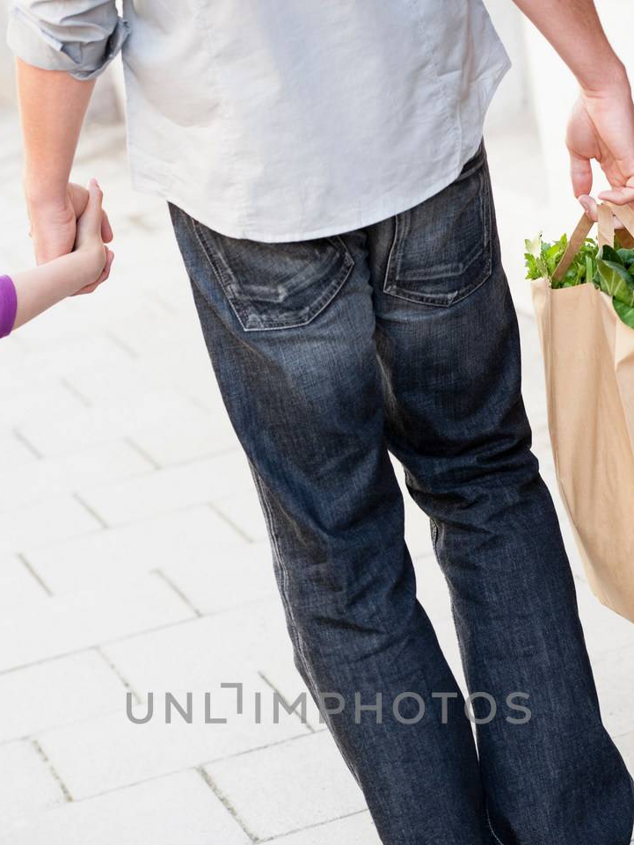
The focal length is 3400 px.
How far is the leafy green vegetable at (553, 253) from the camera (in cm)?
466.0
